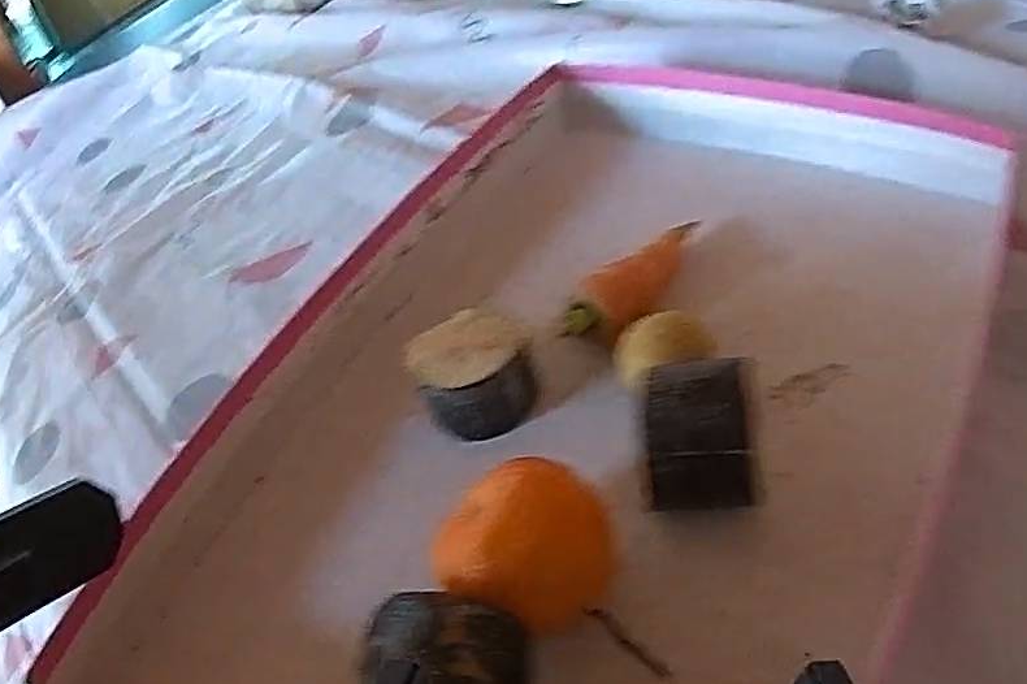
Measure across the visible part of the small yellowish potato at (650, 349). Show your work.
Physical size ≈ 2.6 cm
Edges: (614, 368), (700, 325)
Size in the image = √((700 − 614)² + (368 − 325)²) = 96 px
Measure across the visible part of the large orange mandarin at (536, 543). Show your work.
Physical size ≈ 3.8 cm
Edges: (458, 503), (612, 582)
Size in the image = √((612 − 458)² + (582 − 503)²) = 173 px
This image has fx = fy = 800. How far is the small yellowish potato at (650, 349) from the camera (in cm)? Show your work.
Distance from the camera = focal length × physical size / size in the image = 800 × 2.6 / 96 = 21.7 cm
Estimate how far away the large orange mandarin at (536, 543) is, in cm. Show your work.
Distance from the camera = focal length × physical size / size in the image = 800 × 3.8 / 173 = 17.6 cm
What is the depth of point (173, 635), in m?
0.203
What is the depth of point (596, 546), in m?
0.169
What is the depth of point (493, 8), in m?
0.422
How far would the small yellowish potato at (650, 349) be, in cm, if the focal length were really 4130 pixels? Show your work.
Distance from the camera = focal length × physical size / size in the image = 4130 × 2.6 / 96 = 111.9 cm
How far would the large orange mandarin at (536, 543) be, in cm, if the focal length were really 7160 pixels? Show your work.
Distance from the camera = focal length × physical size / size in the image = 7160 × 3.8 / 173 = 157.3 cm
